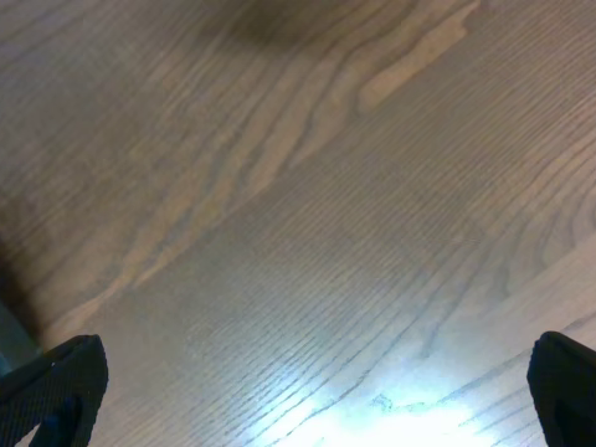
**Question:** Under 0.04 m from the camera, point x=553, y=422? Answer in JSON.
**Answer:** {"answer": false}

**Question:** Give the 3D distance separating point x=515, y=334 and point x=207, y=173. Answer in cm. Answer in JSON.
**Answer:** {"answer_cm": 26.8}

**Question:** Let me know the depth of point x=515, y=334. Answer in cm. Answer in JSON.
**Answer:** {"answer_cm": 30.1}

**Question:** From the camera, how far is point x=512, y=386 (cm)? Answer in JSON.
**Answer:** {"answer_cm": 30.3}

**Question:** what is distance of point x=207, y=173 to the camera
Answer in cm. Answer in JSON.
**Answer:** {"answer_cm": 31.5}

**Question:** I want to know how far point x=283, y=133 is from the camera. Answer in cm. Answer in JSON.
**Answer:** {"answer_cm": 30.9}

